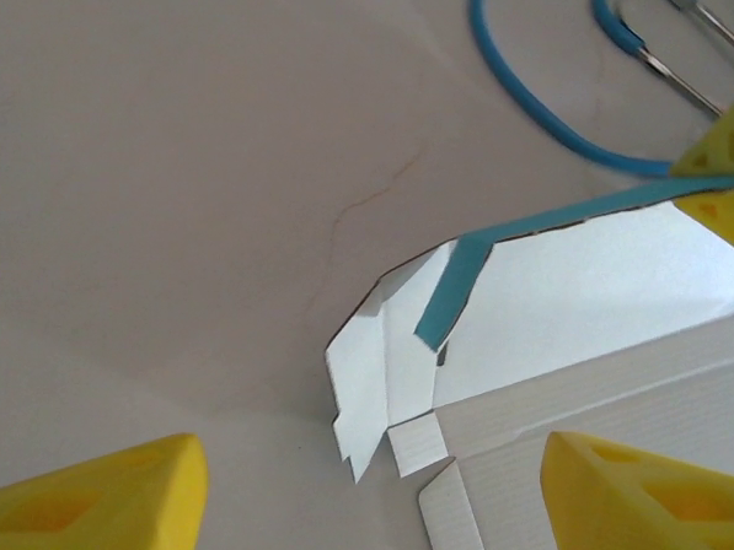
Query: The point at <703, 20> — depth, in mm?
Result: 333 millimetres
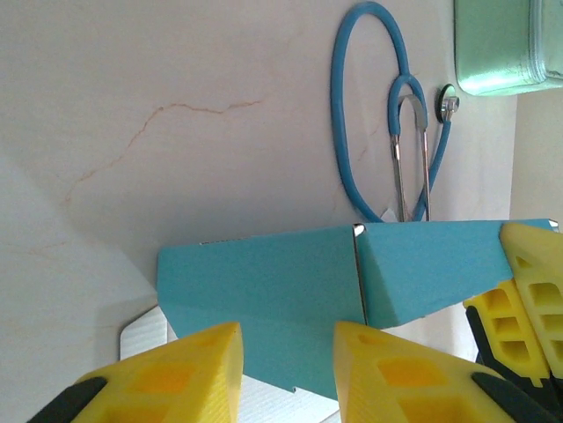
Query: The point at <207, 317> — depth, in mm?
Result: 152 millimetres
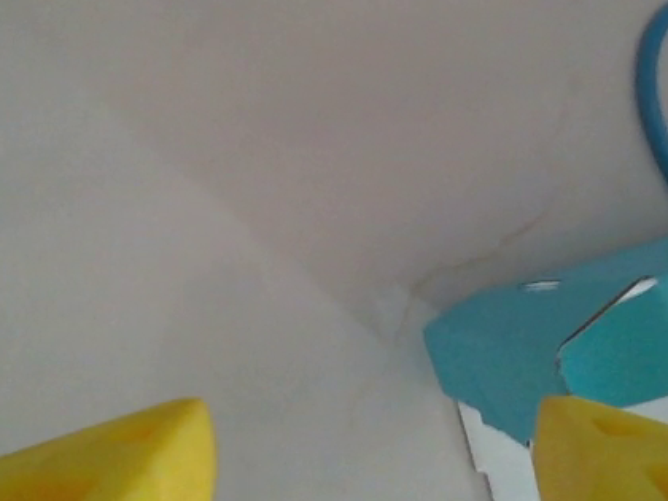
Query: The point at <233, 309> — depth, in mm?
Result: 257 millimetres
